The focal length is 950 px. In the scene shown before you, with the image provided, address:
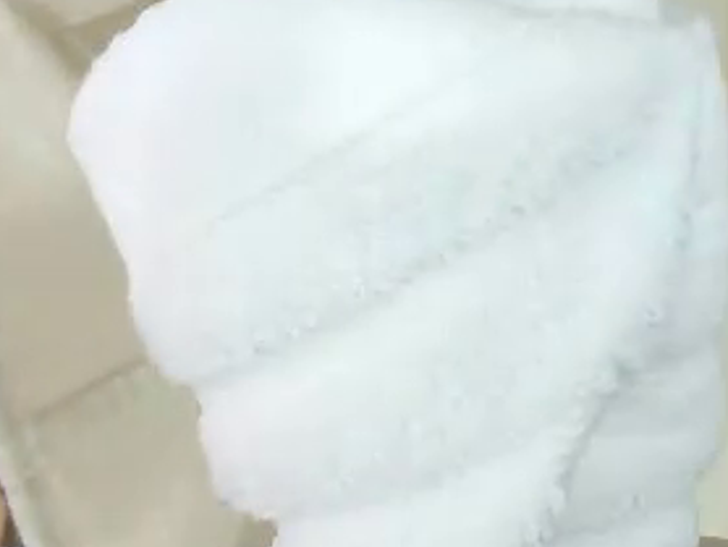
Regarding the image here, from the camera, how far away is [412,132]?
92 mm

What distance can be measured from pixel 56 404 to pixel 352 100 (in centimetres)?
20.7

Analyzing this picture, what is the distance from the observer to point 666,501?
0.101 metres

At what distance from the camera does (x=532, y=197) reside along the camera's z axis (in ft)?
0.303

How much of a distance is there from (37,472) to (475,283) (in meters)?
0.210

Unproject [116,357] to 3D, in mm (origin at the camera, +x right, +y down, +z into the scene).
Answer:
(-78, 26, 291)

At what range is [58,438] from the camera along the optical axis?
0.890 ft

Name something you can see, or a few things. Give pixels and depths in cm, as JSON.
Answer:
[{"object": "white towel", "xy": [441, 393], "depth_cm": 9.3}]

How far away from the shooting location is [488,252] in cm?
9.3

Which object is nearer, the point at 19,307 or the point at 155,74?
the point at 155,74

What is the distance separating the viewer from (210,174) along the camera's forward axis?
0.314ft

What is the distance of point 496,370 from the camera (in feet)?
0.305

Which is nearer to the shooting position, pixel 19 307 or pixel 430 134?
pixel 430 134

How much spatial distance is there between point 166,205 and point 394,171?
0.024m

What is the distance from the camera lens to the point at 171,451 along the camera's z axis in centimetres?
30.9

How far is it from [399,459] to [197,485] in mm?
236

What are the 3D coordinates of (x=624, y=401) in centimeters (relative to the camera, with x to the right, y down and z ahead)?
(2.8, 1.4, 9.9)
